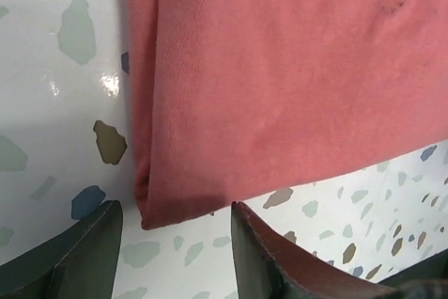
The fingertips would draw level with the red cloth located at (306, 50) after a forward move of 0.056 metres.
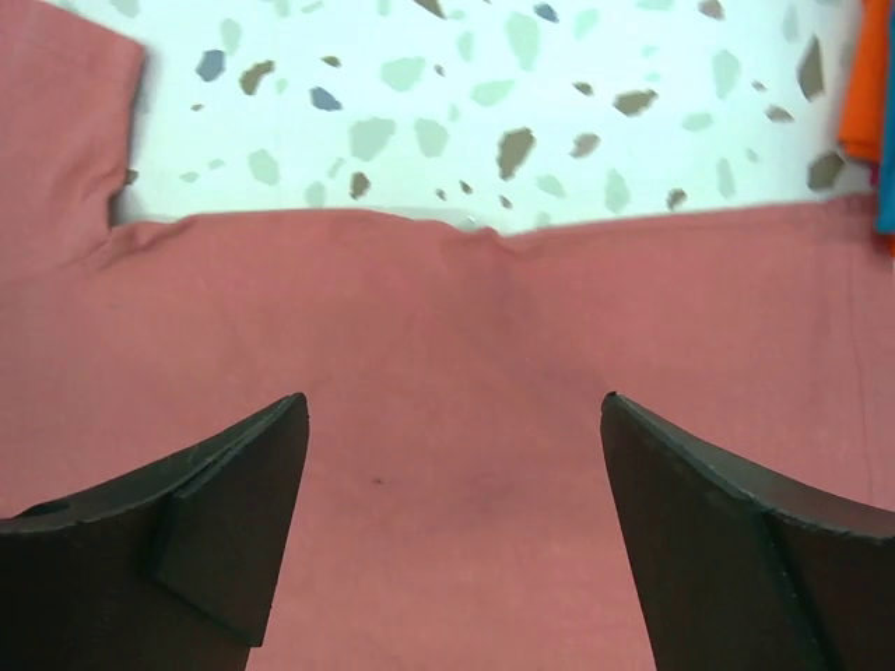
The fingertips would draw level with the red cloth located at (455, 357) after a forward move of 0.080 metres.
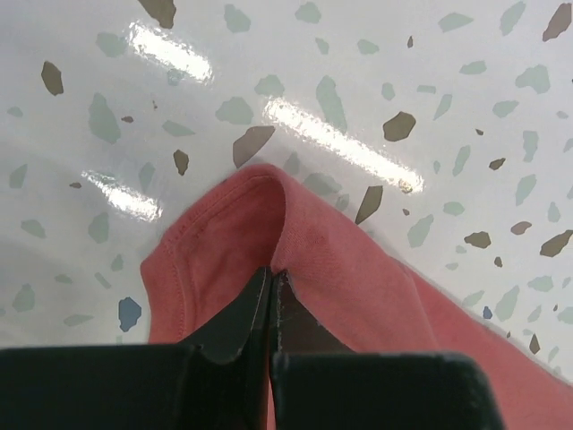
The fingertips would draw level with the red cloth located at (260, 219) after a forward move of 0.044 metres.
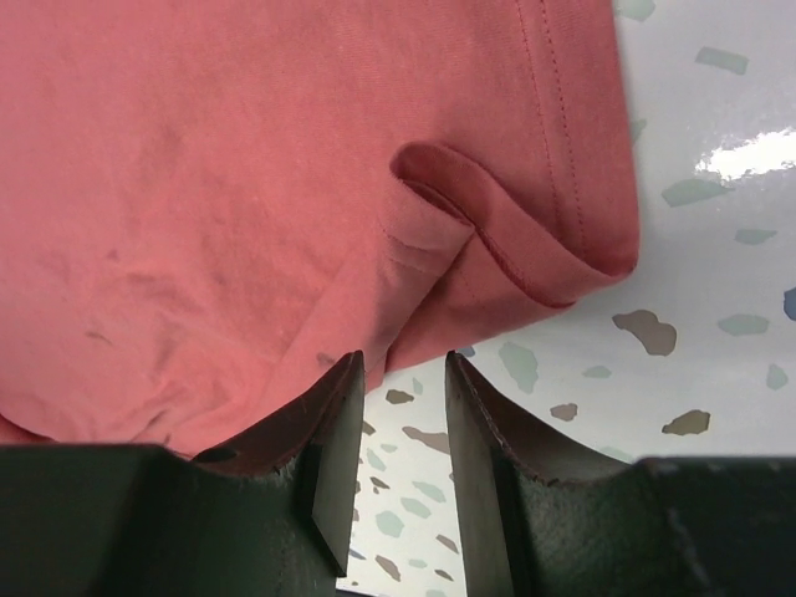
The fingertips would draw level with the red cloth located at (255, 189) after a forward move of 0.068 metres.
